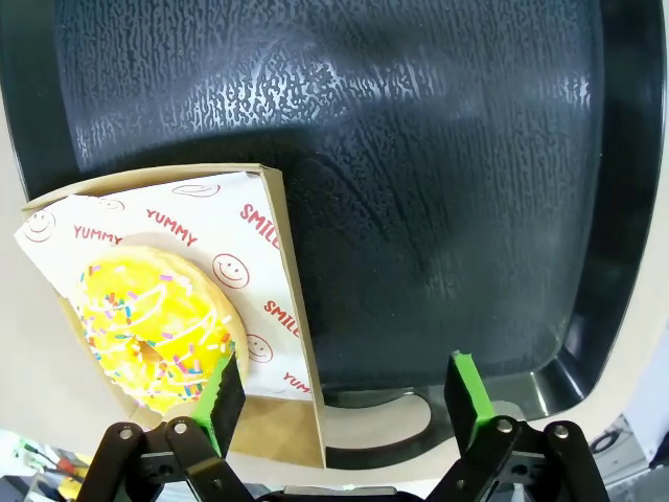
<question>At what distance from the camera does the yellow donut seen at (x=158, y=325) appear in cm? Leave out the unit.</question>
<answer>14.4</answer>
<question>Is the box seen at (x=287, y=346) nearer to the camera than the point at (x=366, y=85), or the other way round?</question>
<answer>point at (x=366, y=85)</answer>
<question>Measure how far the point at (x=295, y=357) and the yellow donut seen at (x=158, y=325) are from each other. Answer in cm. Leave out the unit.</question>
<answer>6.0</answer>
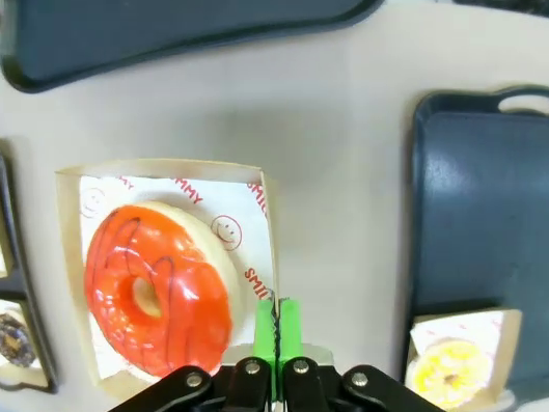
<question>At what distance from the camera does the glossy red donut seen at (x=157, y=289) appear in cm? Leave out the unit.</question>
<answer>15.9</answer>
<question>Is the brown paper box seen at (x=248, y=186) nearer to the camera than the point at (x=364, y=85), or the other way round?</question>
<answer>brown paper box seen at (x=248, y=186)</answer>
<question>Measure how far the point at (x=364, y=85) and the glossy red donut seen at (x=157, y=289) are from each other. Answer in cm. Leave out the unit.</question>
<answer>29.3</answer>
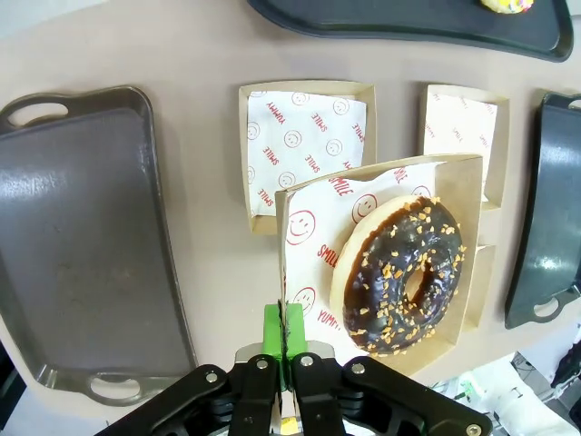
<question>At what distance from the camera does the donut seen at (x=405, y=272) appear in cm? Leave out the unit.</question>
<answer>15.5</answer>
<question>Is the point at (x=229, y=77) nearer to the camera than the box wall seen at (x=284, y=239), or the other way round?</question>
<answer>box wall seen at (x=284, y=239)</answer>
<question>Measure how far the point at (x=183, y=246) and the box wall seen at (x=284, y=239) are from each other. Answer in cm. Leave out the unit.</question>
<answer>23.5</answer>
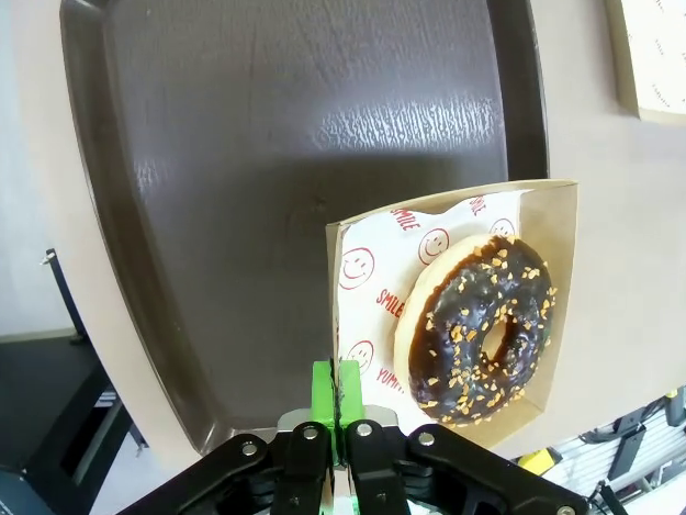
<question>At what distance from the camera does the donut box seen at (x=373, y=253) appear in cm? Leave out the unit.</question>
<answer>15.3</answer>
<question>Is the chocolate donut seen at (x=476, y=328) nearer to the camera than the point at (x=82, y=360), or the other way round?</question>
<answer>chocolate donut seen at (x=476, y=328)</answer>
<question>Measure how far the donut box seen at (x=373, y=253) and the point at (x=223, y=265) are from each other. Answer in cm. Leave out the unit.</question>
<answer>14.1</answer>
